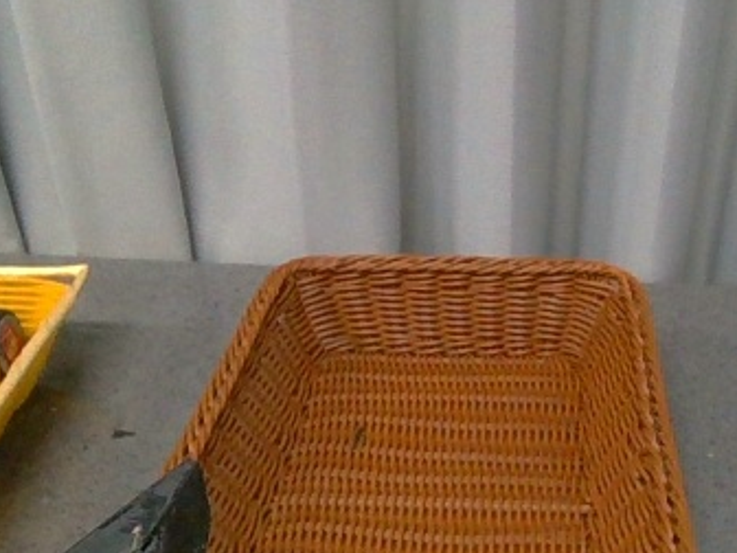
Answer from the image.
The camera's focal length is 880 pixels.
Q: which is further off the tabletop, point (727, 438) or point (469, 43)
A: point (469, 43)
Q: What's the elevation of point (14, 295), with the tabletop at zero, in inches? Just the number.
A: 2.0
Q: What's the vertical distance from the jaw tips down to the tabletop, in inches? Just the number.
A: 10.9
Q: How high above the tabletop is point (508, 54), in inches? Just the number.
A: 7.2
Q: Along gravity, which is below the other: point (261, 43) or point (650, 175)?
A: point (650, 175)
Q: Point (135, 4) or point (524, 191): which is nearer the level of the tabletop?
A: point (524, 191)
